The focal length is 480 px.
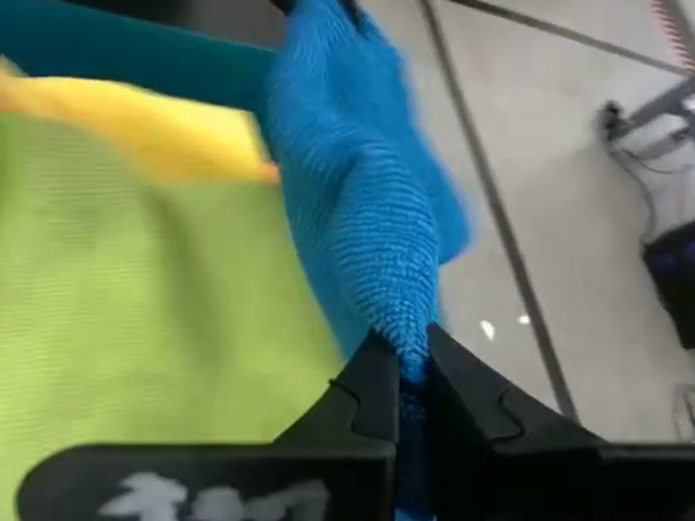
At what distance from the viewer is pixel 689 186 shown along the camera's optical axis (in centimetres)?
230.5

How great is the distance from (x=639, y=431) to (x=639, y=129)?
1473 millimetres

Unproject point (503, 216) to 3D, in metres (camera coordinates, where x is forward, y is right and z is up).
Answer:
(1.712, 0.564, 0.159)

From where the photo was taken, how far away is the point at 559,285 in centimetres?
173.2

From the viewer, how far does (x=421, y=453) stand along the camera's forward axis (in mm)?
89

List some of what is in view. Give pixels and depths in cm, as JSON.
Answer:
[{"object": "blue towel", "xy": [403, 337], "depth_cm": 9.4}]

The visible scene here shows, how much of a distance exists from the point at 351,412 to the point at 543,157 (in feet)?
6.915

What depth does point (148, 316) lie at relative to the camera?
0.154 metres

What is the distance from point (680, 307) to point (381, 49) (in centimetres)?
239.4

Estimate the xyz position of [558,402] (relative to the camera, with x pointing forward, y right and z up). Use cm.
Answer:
(151.9, 68.0, -45.7)

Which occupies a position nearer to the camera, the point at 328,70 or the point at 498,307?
the point at 328,70

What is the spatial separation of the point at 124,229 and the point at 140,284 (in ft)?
0.059

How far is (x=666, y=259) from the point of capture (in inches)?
81.80

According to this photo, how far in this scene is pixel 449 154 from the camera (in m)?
1.698

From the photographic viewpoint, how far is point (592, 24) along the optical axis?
8.561 ft

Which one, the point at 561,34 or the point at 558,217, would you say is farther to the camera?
the point at 561,34

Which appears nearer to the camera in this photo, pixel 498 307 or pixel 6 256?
pixel 6 256

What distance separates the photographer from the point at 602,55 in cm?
253.5
